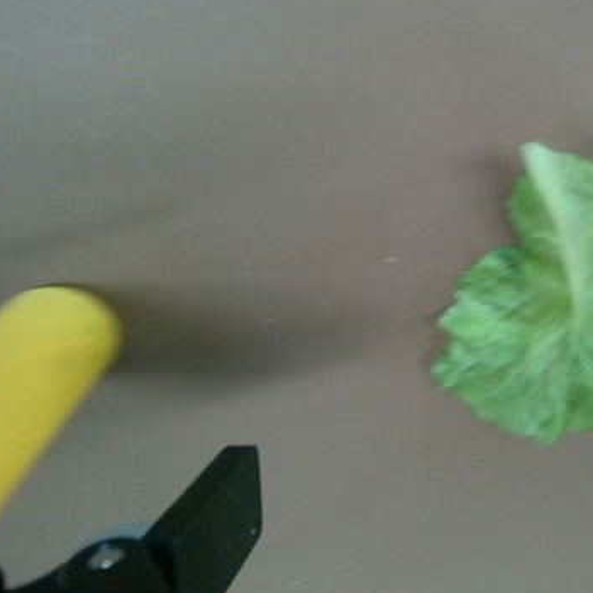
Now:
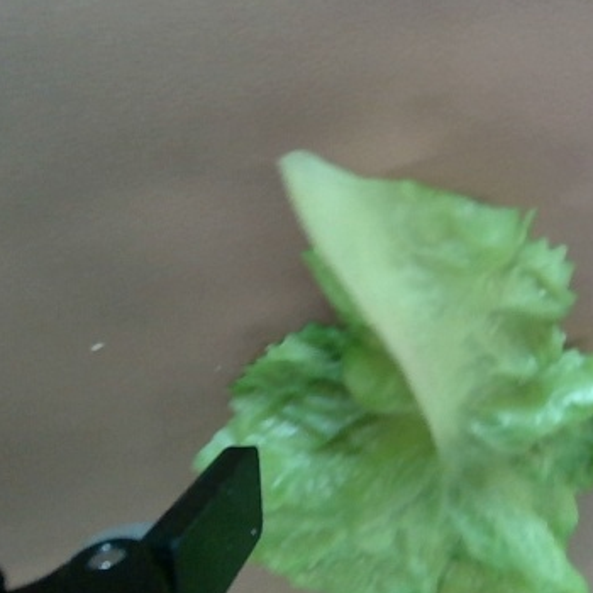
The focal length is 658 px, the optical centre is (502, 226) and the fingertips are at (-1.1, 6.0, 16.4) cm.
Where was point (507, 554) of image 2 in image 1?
out of view
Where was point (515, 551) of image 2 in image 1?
out of view
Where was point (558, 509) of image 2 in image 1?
out of view
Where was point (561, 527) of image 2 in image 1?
out of view
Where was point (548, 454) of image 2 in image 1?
out of view
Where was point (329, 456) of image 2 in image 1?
[508, 322]
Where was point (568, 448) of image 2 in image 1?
out of view
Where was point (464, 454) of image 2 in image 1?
[587, 309]
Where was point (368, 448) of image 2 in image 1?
[531, 314]
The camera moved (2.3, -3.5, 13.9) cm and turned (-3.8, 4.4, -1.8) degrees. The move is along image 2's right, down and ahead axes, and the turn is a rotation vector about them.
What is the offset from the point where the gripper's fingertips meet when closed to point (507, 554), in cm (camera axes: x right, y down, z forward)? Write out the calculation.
Match in image 1: out of view, so can't triangulate
Estimated depth ≈ 17.5 cm
Right of the camera = (x - centre x) × depth / focal length = (507 - 502) × 17.5 / 658 = 0.1 cm
Down from the camera = (y - centre y) × depth / focal length = (554 - 226) × 17.5 / 658 = 8.7 cm
From the fingertips = (right, down, depth) - fingertips = (0.1, 8.7, 17.5) - (-1.1, 6.0, 16.4) = (1.2, 2.7, 1.1) cm
Between the fingers? no
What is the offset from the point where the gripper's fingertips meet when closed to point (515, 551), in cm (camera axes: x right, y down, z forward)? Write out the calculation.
Match in image 1: out of view, so can't triangulate
Estimated depth ≈ 17.4 cm
Right of the camera = (x - centre x) × depth / focal length = (515 - 502) × 17.4 / 658 = 0.3 cm
Down from the camera = (y - centre y) × depth / focal length = (551 - 226) × 17.4 / 658 = 8.6 cm
From the fingertips = (right, down, depth) - fingertips = (0.3, 8.6, 17.4) - (-1.1, 6.0, 16.4) = (1.4, 2.6, 1.0) cm
Between the fingers? no
